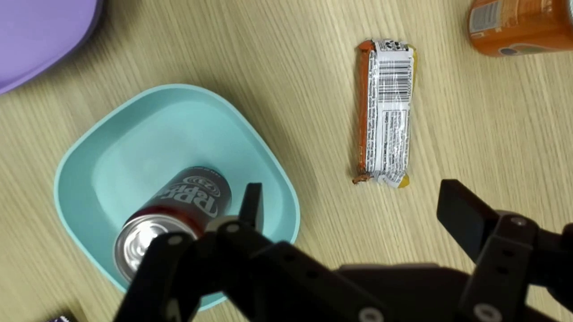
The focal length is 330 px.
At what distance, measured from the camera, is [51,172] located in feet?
0.987

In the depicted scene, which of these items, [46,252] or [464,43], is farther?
[46,252]

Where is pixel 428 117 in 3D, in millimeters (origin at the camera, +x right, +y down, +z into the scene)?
(123, -35, 290)

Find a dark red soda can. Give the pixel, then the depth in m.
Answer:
(197,192), 0.234 m

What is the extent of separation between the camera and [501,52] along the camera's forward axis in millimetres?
251

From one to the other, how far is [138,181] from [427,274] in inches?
10.76

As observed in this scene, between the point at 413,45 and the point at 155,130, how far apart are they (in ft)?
0.767

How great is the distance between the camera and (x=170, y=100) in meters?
0.275

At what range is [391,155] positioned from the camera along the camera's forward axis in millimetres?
272

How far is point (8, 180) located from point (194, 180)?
194mm

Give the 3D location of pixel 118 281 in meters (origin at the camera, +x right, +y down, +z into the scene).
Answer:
(-0.154, 0.112, 0.293)

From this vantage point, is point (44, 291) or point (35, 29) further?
point (44, 291)

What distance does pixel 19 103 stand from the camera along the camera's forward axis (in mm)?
286

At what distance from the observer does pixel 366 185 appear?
0.304 metres

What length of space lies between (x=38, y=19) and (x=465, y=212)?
33.8 cm

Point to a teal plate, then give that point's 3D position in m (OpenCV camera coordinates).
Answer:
(287, 210), at (-0.002, 0.049, 0.299)

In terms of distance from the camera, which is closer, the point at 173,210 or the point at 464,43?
the point at 173,210

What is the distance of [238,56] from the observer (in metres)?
0.277

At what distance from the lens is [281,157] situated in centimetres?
29.8
